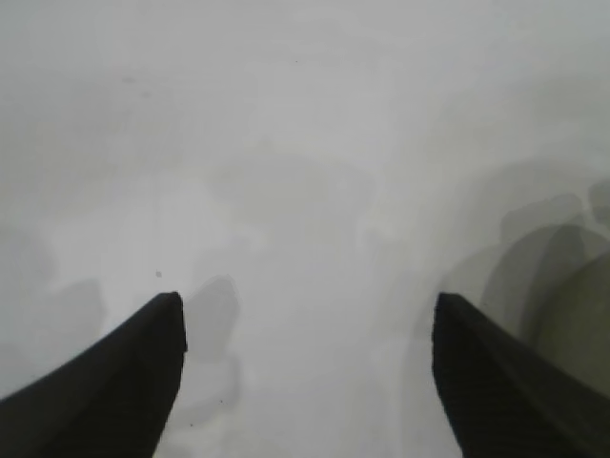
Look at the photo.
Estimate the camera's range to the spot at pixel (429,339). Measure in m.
About 0.307 meters from the camera.
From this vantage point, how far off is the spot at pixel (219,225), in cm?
Looks like 26.2 centimeters.
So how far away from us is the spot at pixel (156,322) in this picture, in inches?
4.0 inches, roughly.
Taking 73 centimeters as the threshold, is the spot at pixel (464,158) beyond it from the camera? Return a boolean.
False
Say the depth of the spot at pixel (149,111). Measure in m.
That's 0.258 meters.
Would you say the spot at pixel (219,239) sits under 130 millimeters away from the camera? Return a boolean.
False
